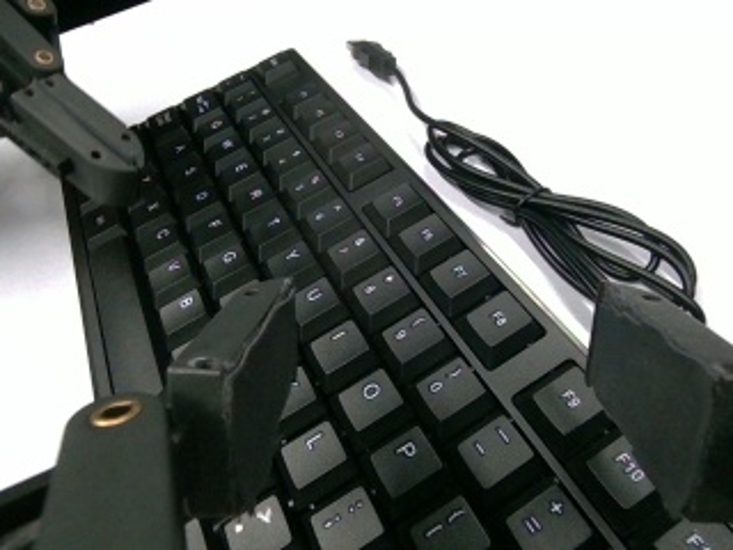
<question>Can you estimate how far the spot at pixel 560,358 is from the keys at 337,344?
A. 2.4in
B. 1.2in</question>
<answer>A</answer>
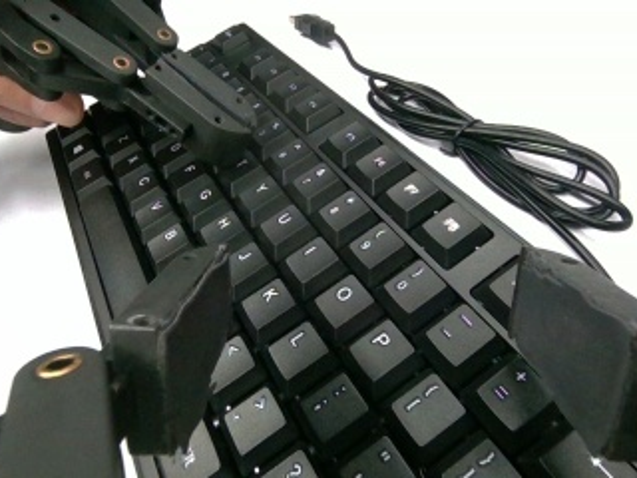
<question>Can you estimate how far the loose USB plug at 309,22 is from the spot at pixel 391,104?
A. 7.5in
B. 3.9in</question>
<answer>B</answer>
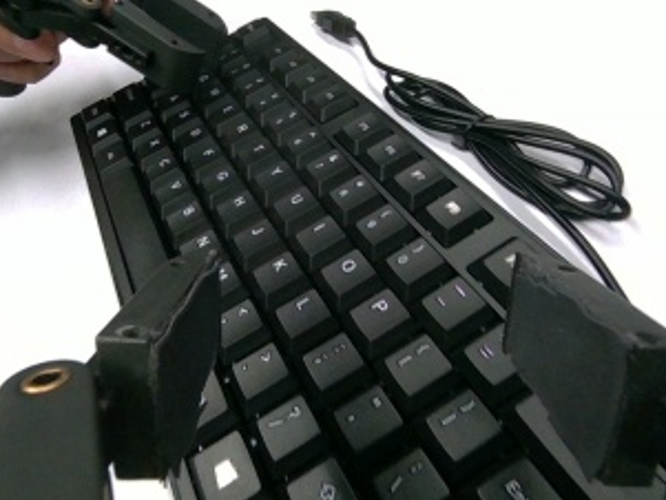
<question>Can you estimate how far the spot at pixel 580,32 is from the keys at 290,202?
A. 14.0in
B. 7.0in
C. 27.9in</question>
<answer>B</answer>
